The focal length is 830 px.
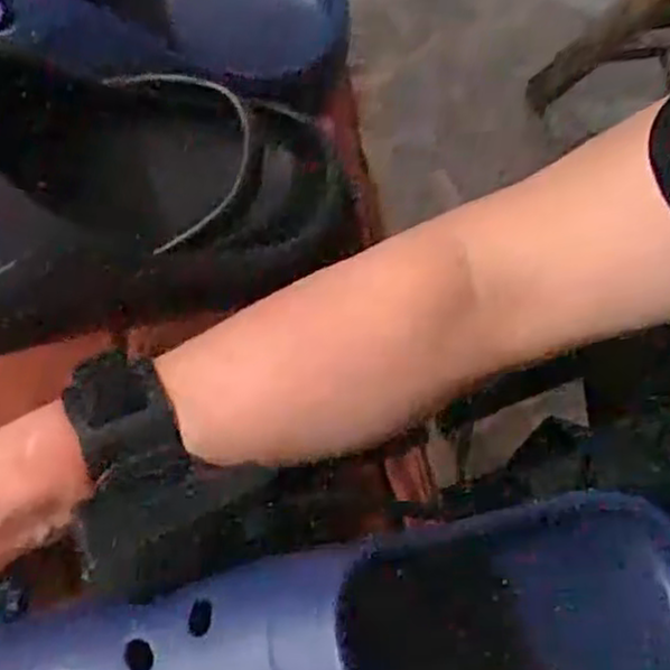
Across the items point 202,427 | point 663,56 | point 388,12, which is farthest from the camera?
point 388,12

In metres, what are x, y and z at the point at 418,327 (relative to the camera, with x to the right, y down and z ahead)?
(0.032, -0.003, 0.326)

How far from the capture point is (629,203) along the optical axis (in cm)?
30.8

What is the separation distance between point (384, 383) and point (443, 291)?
43 millimetres

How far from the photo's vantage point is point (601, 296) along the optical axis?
1.046 feet

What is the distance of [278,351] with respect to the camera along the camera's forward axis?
1.064ft

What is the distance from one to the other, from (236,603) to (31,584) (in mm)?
97

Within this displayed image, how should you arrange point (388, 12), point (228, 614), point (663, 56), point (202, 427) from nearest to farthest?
point (228, 614) < point (202, 427) < point (663, 56) < point (388, 12)

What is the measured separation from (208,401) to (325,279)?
69mm

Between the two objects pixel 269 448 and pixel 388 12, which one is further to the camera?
pixel 388 12

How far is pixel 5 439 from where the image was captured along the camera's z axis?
0.301 meters

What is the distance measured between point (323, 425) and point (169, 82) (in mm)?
160

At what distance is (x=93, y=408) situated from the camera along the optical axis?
1.009 ft

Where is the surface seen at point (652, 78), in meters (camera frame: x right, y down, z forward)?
(0.385, -0.312, 1.021)

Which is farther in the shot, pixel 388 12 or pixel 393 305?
pixel 388 12

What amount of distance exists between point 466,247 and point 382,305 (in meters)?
0.041

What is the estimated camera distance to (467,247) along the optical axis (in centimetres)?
33.3

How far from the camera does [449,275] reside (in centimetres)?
32.9

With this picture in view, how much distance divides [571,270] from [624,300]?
23 millimetres

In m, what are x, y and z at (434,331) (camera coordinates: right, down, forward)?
(0.038, -0.002, 0.326)

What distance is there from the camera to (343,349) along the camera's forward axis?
0.324m

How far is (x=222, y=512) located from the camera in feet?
1.011

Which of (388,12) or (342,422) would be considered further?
(388,12)
